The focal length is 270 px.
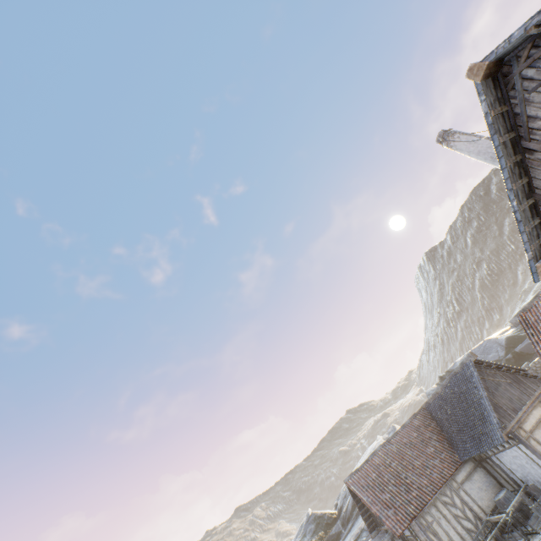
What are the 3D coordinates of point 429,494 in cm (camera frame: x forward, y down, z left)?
(1416, 1170, -834)

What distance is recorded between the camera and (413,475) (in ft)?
50.7

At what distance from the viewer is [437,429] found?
17.5 m

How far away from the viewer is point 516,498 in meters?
12.5

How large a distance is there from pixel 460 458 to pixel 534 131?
17.3 m

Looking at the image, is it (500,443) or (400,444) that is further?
(400,444)

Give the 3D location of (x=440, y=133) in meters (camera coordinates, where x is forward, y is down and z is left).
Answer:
(11.81, -6.00, -7.44)

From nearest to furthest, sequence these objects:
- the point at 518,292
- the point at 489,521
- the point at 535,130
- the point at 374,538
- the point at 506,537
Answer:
the point at 535,130
the point at 506,537
the point at 489,521
the point at 374,538
the point at 518,292

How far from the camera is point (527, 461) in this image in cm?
1250

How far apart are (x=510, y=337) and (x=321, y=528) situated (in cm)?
2923

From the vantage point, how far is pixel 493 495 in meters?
14.0

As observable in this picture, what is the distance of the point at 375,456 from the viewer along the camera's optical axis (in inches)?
701

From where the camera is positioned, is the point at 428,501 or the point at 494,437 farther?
the point at 428,501

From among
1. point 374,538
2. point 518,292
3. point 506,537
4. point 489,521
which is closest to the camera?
point 506,537

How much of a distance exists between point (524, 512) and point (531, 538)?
117cm

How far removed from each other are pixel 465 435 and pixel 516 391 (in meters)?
3.57

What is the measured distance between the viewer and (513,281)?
75.7 m

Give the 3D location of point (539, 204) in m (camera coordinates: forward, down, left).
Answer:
(5.89, -1.43, -5.86)

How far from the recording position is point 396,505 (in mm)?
14422

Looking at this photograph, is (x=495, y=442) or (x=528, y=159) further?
(x=495, y=442)

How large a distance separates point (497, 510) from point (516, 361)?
1791 centimetres

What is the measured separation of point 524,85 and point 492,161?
6343 millimetres

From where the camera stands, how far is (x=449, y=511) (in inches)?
539
